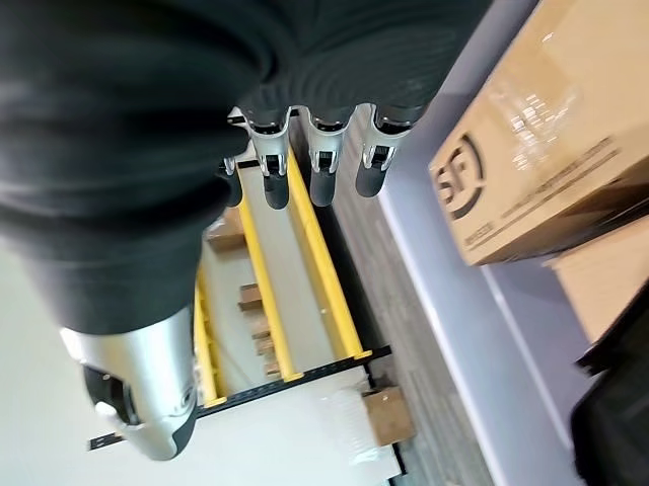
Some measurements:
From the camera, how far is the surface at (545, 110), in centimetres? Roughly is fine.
25 cm.
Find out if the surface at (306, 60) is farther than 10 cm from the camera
no
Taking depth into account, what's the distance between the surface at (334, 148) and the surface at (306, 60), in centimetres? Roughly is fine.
9 cm or so.
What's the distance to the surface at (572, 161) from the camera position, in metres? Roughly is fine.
Roughly 0.24 m.
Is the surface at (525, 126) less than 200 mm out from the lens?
no
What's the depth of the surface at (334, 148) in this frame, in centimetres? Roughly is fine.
Approximately 15 cm.
